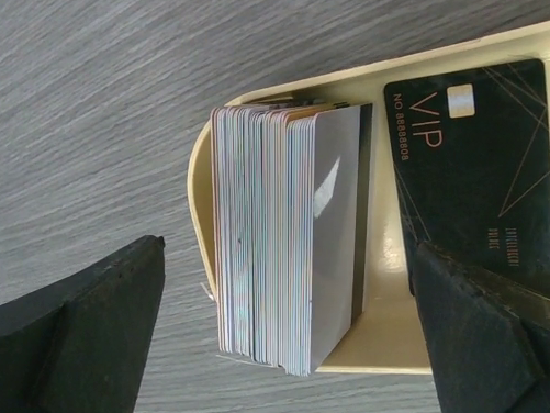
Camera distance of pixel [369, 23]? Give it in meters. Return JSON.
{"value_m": 0.176}
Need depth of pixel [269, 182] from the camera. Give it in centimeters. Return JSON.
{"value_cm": 14.9}
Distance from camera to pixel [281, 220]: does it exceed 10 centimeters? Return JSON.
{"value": true}
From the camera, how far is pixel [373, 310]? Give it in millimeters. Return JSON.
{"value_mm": 197}
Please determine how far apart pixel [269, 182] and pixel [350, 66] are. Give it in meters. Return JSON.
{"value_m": 0.066}
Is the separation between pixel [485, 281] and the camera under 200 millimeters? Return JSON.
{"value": true}
